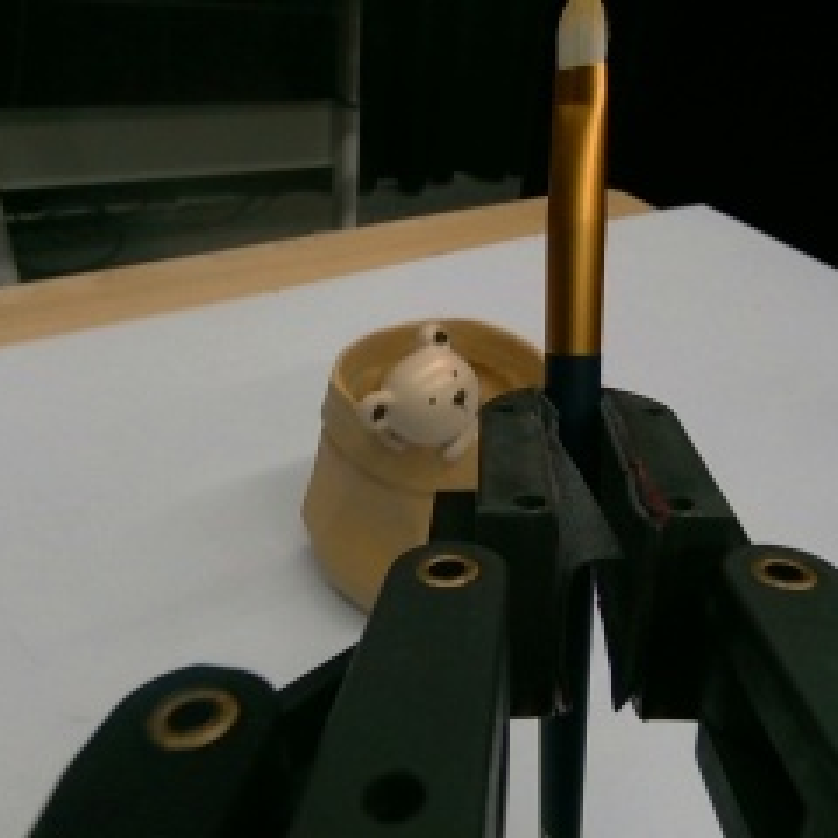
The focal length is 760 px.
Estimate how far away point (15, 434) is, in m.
0.306
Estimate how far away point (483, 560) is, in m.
0.073
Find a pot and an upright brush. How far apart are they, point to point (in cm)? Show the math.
Pot: at (392, 473), depth ≈ 22.3 cm
Upright brush: at (577, 225), depth ≈ 10.9 cm
Difference across the image ≈ 6.1 cm
Depth difference = 22.3 − 10.9 = 11.4 cm
Distance = √(difference across the image² + depth difference²) = √(6.1² + 11.4²) = 12.9 cm
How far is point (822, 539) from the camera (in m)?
0.326
